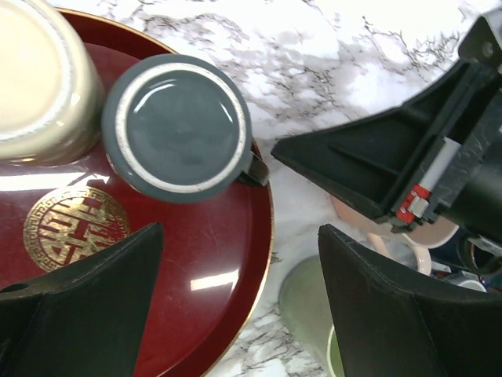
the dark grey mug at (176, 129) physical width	82mm
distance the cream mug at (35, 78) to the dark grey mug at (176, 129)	68mm
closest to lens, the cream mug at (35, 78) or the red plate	The cream mug
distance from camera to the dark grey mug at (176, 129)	168mm
